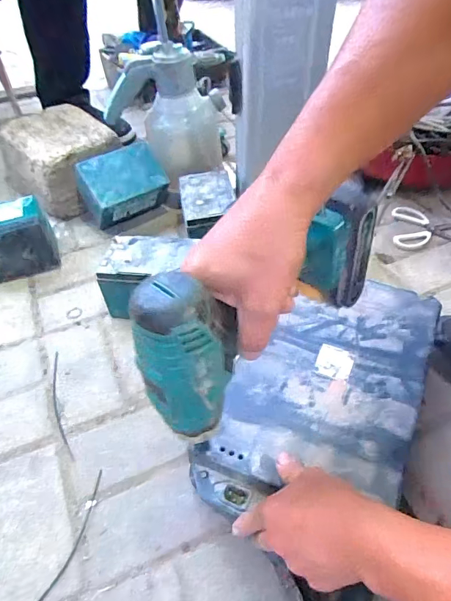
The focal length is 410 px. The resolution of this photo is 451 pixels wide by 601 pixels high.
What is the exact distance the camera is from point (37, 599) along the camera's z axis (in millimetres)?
409

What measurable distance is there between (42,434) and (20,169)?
589 mm

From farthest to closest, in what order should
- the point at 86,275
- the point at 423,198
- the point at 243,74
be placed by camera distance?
1. the point at 423,198
2. the point at 86,275
3. the point at 243,74

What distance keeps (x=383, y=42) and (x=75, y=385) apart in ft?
1.788

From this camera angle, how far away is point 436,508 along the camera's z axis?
0.451 m

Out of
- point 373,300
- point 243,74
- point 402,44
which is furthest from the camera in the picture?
point 243,74

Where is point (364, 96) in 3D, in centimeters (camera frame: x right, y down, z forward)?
(7.9, -11.4, 24.2)

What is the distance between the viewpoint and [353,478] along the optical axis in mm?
374

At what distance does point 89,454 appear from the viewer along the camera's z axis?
52.2 centimetres

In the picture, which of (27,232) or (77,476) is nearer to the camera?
(77,476)

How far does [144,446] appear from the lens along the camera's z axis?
20.73 inches

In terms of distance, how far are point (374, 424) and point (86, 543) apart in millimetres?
351

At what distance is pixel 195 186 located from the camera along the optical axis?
78.8 cm

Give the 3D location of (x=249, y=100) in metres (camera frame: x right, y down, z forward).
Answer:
(0.039, -0.317, 0.690)

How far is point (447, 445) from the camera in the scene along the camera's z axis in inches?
19.98

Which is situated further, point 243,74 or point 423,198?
point 423,198

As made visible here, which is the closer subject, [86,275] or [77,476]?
[77,476]

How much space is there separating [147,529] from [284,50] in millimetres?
684

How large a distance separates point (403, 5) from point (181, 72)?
61.1cm

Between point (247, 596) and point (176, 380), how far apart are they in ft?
1.015

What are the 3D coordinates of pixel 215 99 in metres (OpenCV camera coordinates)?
(-0.017, -0.378, 0.819)

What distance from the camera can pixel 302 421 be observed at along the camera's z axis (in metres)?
0.416

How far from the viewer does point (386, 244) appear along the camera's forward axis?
2.579ft
